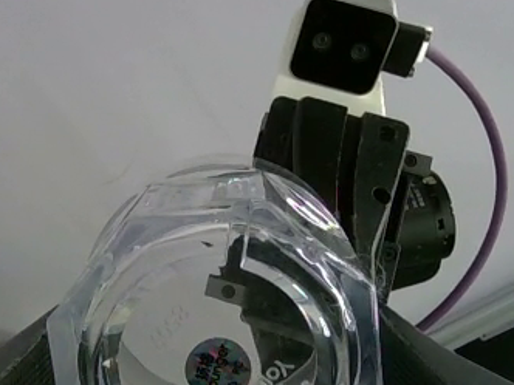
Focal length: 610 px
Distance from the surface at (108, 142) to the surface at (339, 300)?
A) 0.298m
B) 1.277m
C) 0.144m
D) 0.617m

D

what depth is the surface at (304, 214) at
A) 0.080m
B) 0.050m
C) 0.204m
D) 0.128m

D

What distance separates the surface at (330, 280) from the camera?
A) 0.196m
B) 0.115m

B

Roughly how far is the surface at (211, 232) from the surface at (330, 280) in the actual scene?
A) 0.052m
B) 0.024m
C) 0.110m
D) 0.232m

B

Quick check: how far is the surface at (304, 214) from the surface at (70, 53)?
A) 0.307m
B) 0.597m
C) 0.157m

B

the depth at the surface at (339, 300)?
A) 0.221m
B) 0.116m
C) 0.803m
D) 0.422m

B

